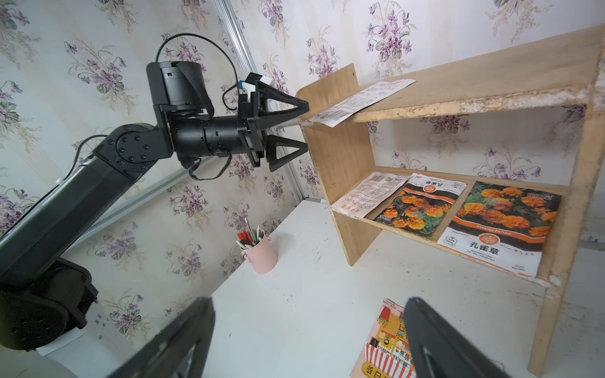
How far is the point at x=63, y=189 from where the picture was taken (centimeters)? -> roughly 27.1 centimeters
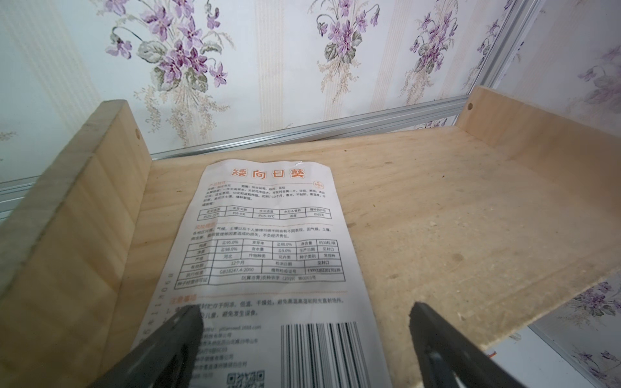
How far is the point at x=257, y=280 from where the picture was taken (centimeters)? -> roughly 11.5 centimeters
